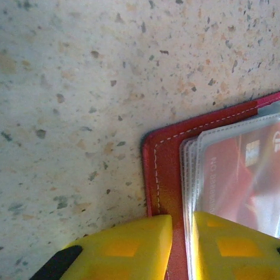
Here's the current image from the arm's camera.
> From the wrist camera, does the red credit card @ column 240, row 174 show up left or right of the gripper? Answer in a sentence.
It's right for the red credit card @ column 240, row 174.
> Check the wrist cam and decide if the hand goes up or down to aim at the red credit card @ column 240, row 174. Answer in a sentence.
The answer is up.
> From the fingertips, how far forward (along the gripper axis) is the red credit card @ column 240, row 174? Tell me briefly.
Around 1.5 centimetres to go.
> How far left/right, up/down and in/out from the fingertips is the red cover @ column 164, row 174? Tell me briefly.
0.5 centimetres left, 2.5 centimetres up and 0.1 centimetres back.
